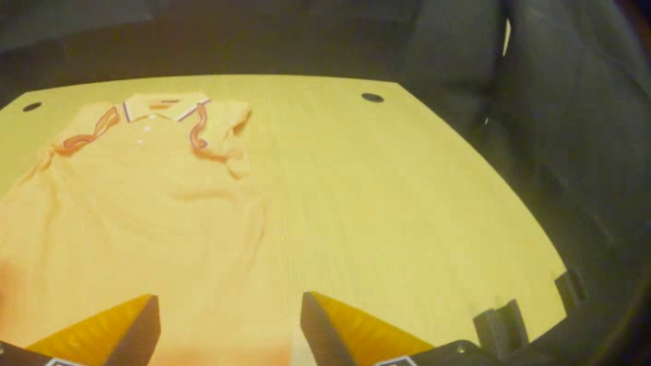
Q1. Which sits further from the lens, the spot at (454, 171) or the spot at (60, 231)? Use a full sentence.
A1. Of the spot at (60, 231) and the spot at (454, 171), the camera is farther from the spot at (454, 171).

Q2. The spot at (427, 260) vs the spot at (439, 191): is the first one nearer the camera? Write 1 for yes and 0 for no.
A2. 1

Q3. Is the spot at (239, 218) at a shallower depth than the spot at (100, 120)? Write 1 for yes and 0 for no.
A3. 1

Q4. How far does the spot at (329, 171) lie from the point of view of this shot, in mm? Use a full sentence.
A4. The z-distance from the camera to the spot at (329, 171) is 415 mm.

Q5. Based on this photo, what's the distance between the spot at (100, 120) and the spot at (454, 171), in mm? Use a full sentence.
A5. Taking depth into account, the spot at (100, 120) and the spot at (454, 171) are 620 mm apart.

